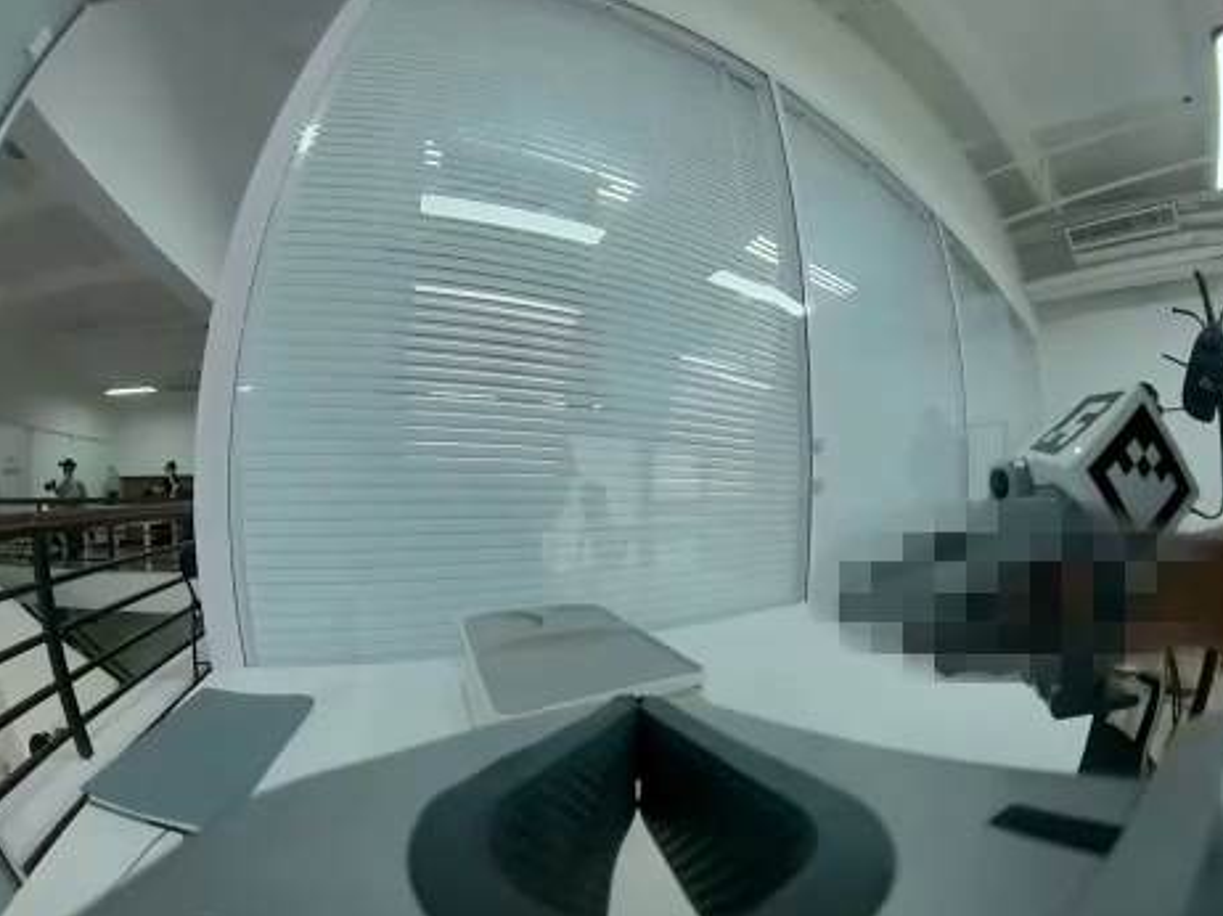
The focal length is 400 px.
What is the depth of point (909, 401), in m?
1.089
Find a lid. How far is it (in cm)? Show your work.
Position in the image: (573, 657)
Edge pixels: (464, 668), (670, 646)
Apparent size = sqrt((670 - 464)^2 + (668 - 646)^2) = 207 px
Real size: about 21.2 cm
Distance = focal length * real size / apparent size = 400 * 21.2 / 207 = 41.0 cm
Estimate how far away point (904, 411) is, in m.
1.068
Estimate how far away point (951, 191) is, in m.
1.483
